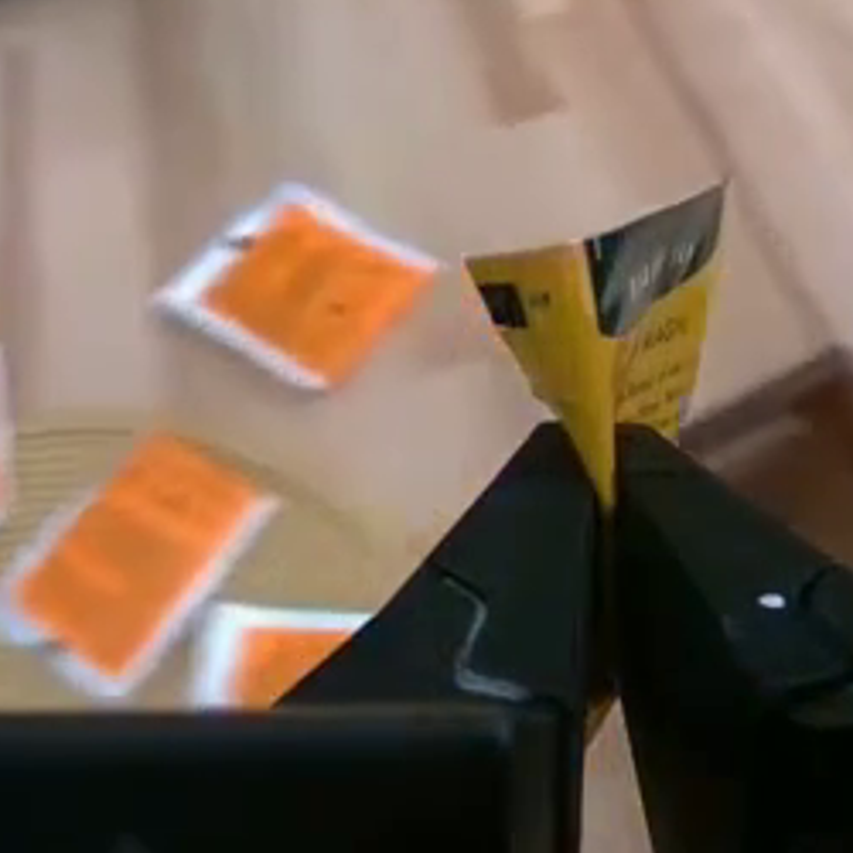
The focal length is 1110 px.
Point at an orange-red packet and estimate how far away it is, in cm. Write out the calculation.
Position in the image: (110, 585)
Endpoints: (54, 653), (207, 456)
Apparent size = sqrt((207 - 54)^2 + (653 - 456)^2) = 249 px
True size ≈ 7.6 cm
Depth = focal length * true size / apparent size = 1110 * 7.6 / 249 = 33.9 cm
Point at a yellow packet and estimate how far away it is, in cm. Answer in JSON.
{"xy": [595, 301], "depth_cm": 9.5}
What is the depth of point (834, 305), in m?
0.364
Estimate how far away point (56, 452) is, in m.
0.388
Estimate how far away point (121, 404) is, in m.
0.398
